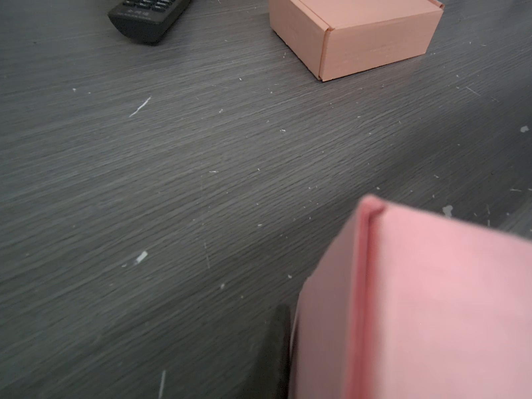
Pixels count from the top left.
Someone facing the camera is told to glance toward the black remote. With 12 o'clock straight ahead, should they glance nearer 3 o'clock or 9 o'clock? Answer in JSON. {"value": "3 o'clock"}
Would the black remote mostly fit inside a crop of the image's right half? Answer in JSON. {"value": "no"}
